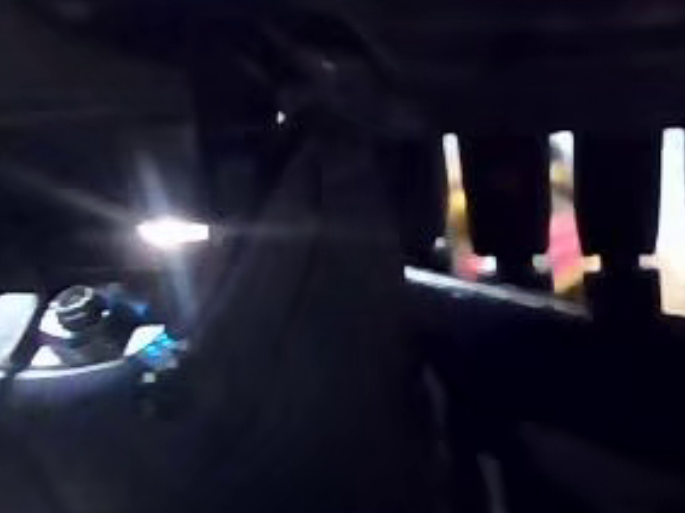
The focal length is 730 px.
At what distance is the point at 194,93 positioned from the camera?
0.208 ft

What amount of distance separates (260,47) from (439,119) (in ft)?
0.05

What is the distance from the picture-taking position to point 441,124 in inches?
2.52

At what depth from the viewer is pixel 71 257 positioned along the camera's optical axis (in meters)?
0.07

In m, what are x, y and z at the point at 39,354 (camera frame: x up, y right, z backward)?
(-0.009, -0.027, -0.074)

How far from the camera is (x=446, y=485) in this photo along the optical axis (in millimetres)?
91

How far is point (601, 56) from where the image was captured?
0.06 metres

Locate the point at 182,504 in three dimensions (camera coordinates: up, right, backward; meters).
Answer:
(-0.024, -0.015, -0.077)

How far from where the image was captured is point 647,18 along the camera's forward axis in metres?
0.06

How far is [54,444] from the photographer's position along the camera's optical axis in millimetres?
73

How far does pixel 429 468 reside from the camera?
0.09 meters

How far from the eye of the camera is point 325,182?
0.221 ft

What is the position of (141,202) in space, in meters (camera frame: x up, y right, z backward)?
(0.005, -0.018, -0.071)

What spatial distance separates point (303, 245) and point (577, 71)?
0.096 feet

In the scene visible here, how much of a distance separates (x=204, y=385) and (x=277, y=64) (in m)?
0.03

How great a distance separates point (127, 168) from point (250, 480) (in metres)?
0.03

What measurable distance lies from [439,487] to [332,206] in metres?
0.04
